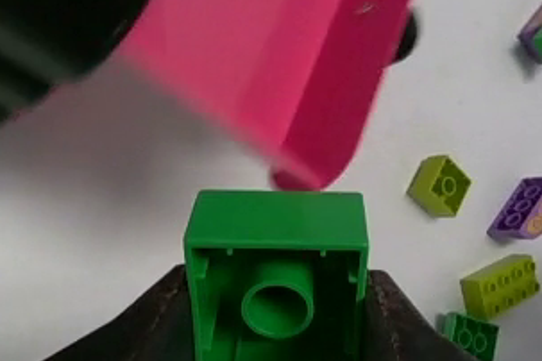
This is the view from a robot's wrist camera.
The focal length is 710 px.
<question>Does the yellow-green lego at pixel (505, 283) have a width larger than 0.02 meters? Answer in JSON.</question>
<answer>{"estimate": true}</answer>
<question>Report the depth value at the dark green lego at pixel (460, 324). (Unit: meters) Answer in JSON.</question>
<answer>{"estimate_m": 0.495}</answer>
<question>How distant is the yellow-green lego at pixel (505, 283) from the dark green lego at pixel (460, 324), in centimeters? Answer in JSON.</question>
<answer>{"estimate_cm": 5.5}</answer>
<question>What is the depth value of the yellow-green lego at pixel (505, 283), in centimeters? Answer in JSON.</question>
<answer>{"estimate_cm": 52.3}</answer>
